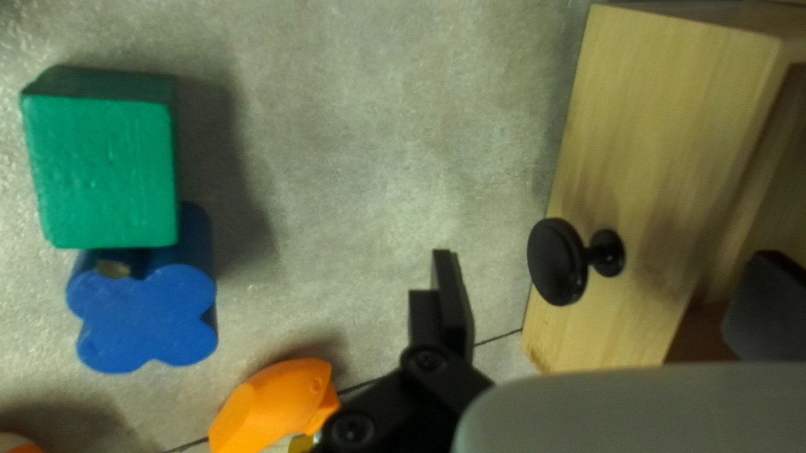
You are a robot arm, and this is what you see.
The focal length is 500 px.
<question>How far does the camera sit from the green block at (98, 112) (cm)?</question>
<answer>11.7 centimetres.</answer>
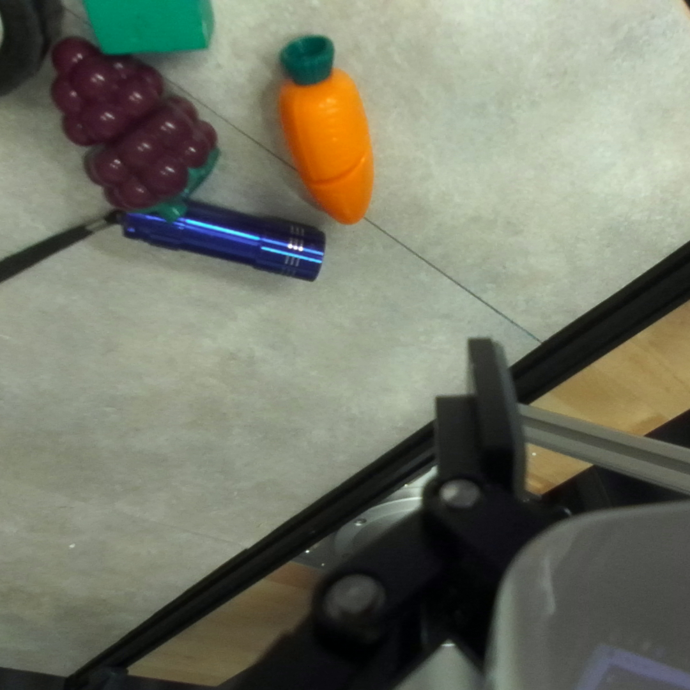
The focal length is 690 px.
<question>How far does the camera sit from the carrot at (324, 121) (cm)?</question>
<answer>26.6 centimetres.</answer>
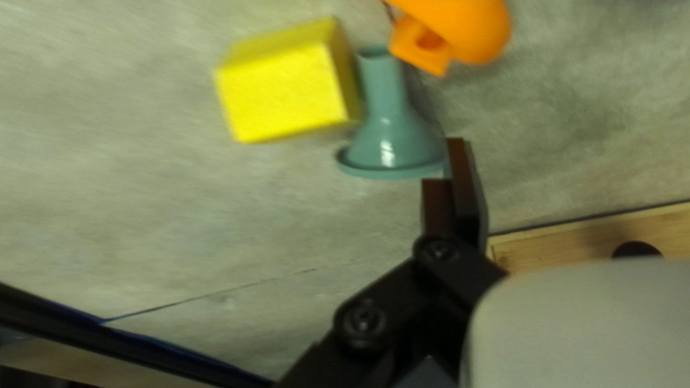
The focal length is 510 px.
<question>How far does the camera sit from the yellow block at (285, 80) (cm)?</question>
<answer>16.8 centimetres.</answer>
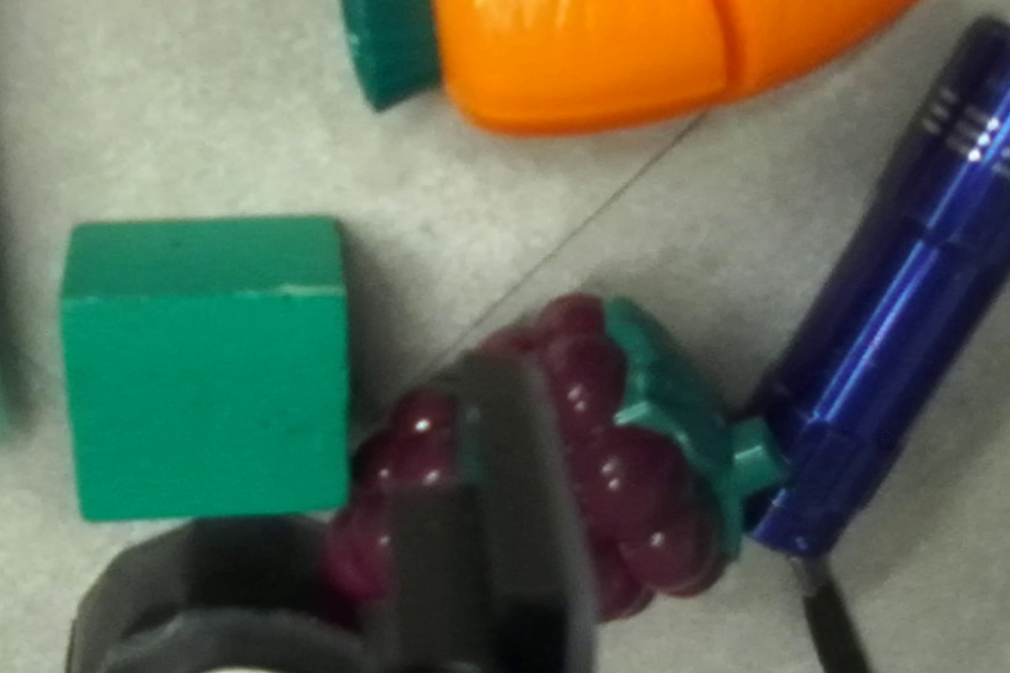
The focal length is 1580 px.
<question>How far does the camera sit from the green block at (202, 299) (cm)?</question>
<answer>21.5 centimetres.</answer>
